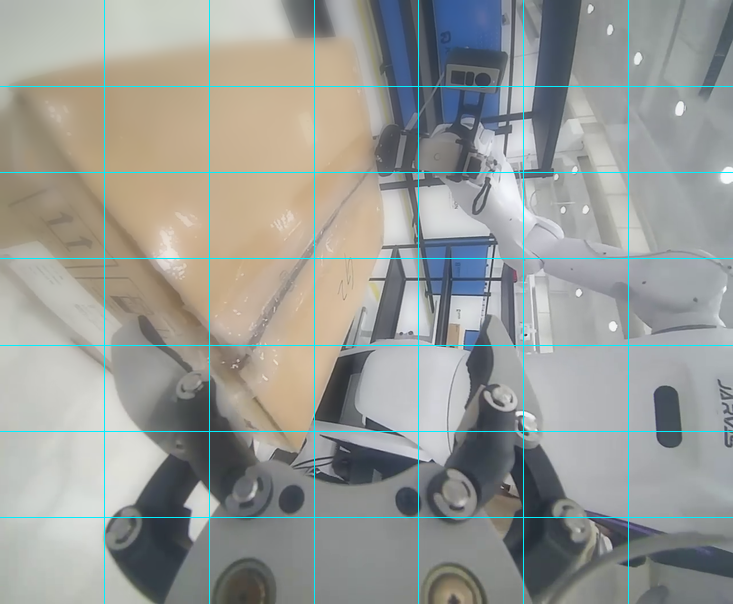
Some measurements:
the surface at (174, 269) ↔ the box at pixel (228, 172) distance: 55 mm
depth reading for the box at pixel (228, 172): 128 mm
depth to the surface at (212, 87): 117 mm
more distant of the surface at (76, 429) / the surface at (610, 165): the surface at (610, 165)
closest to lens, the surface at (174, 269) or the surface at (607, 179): the surface at (174, 269)
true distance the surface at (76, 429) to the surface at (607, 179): 5383 mm
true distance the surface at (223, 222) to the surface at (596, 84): 5951 mm
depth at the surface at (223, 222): 126 mm
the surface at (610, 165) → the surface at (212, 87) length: 5401 mm
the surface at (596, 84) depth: 3579 mm
